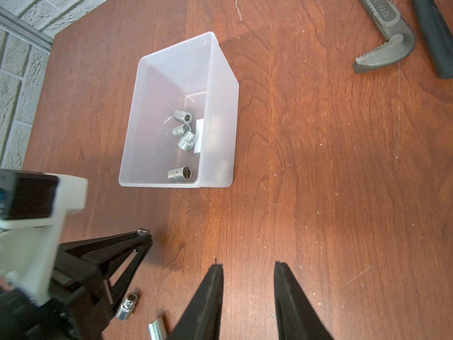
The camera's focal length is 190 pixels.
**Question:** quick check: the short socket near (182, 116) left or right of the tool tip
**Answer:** Left.

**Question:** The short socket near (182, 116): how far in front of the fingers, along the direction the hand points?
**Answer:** 20 centimeters.

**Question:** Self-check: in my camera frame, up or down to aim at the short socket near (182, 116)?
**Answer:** Up.

